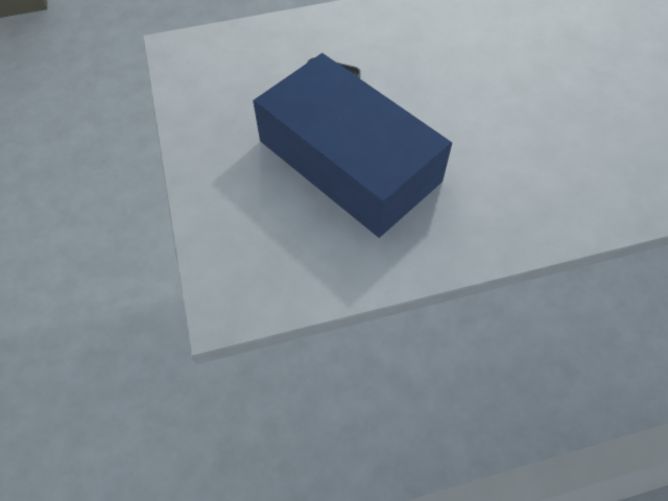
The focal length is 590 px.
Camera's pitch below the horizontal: 59°
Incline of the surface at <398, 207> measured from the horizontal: 90°
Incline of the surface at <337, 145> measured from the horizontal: 0°
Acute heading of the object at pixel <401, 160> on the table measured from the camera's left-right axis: 45°
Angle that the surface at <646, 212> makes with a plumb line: 90°
